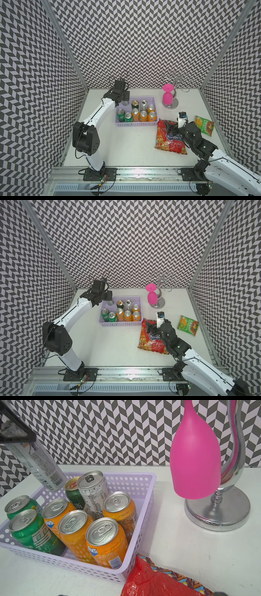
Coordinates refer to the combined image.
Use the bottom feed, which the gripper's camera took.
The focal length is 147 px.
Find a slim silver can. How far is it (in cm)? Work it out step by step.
Location: (94, 491)
Opposite edges: (83, 499), (108, 489)
Apparent size = sqrt((108 - 83)^2 + (499 - 489)^2) = 27 px
Real size: about 5.5 cm
Distance = focal length * real size / apparent size = 147 * 5.5 / 27 = 29.9 cm
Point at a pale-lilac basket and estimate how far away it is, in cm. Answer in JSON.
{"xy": [55, 559], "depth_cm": 27.1}
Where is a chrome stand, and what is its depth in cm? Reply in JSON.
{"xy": [217, 511], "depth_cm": 33.7}
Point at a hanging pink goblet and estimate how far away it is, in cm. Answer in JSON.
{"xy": [194, 463], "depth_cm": 21.6}
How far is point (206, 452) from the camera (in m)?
0.210
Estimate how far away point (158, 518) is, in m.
0.379
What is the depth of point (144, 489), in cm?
40.5
